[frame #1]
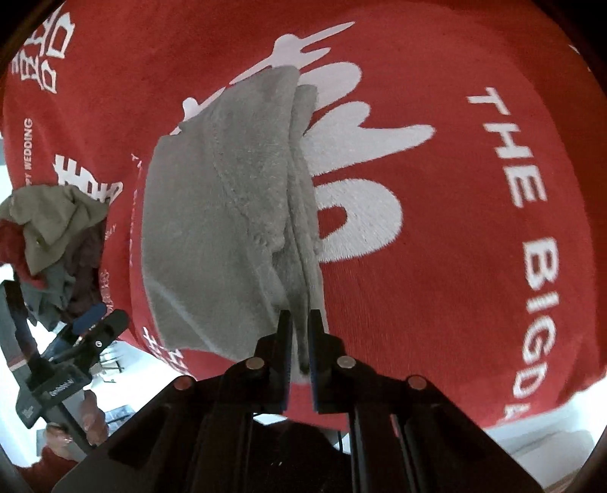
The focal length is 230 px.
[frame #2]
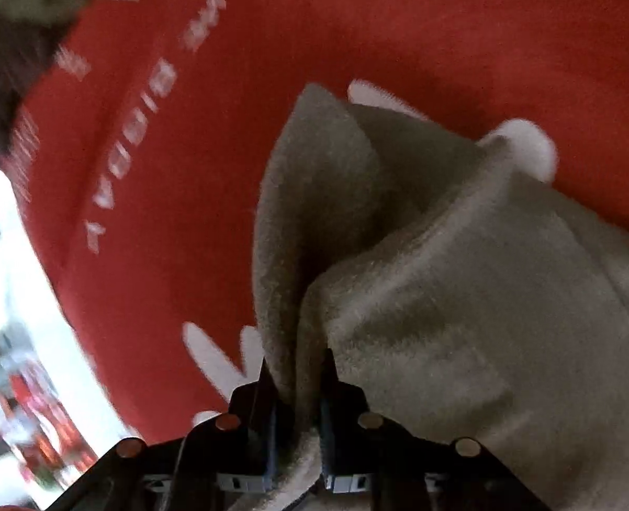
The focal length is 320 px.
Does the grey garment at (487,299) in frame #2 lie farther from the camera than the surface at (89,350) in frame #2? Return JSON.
{"answer": false}

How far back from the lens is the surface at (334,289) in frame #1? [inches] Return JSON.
{"answer_in": 6.3}

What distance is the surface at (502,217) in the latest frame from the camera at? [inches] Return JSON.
{"answer_in": 4.6}

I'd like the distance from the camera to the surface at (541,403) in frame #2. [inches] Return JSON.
{"answer_in": 4.1}

